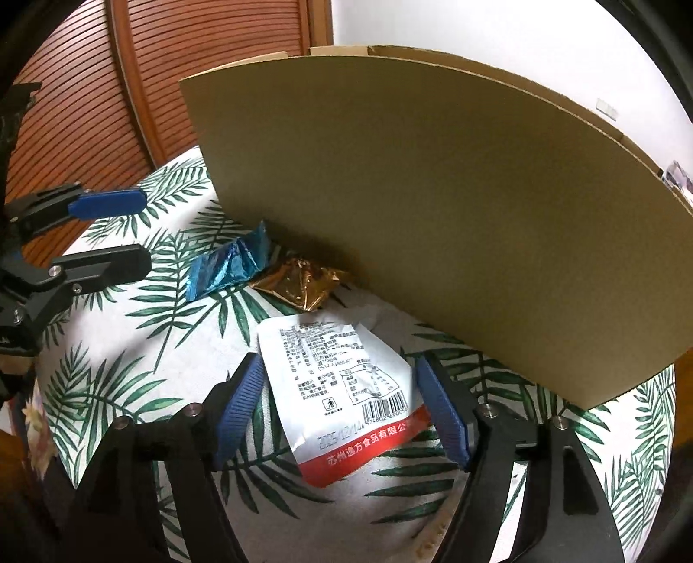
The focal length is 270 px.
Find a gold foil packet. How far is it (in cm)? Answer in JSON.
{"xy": [299, 282], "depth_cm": 13.9}
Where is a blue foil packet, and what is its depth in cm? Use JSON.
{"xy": [234, 263], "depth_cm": 15.6}
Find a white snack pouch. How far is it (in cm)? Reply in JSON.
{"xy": [347, 399], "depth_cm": 10.5}
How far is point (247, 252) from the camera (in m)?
0.154
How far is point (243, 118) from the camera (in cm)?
10.4
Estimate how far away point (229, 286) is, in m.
0.163
